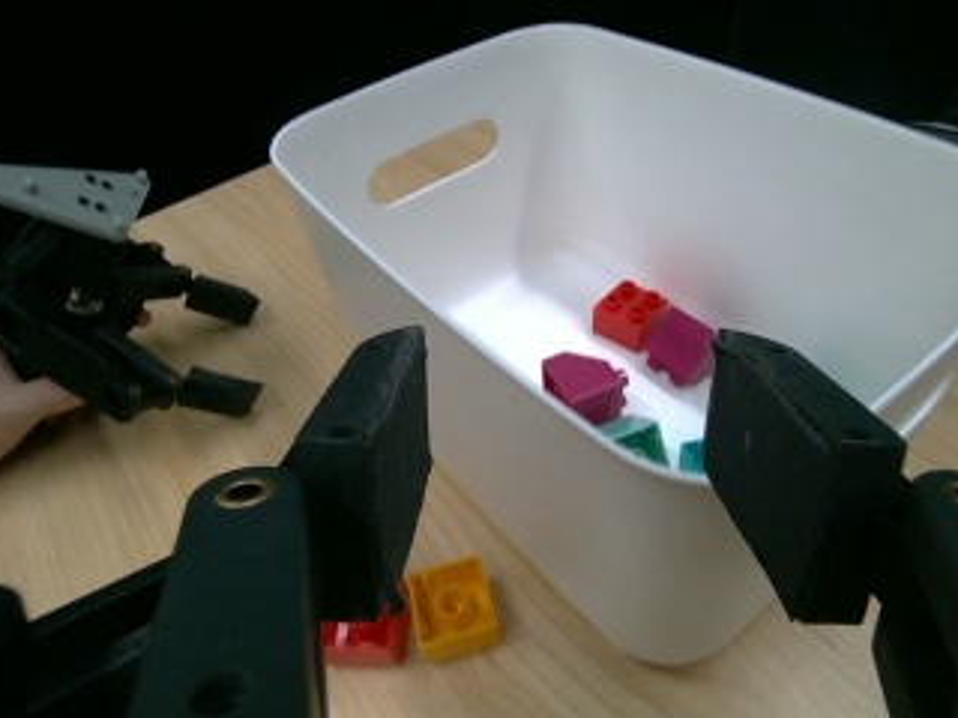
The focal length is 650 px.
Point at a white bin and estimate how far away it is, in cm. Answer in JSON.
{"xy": [836, 234], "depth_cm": 27.9}
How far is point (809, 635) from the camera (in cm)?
25.9
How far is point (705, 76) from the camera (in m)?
0.293
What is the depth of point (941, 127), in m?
1.752
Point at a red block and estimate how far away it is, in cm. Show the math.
Position in the image: (630, 306)
Edges: (599, 299), (650, 324)
Apparent size = sqrt((650 - 599)^2 + (324 - 299)^2) = 57 px
True size ≈ 3.2 cm
Distance = focal length * true size / apparent size = 650 * 3.2 / 57 = 36.5 cm
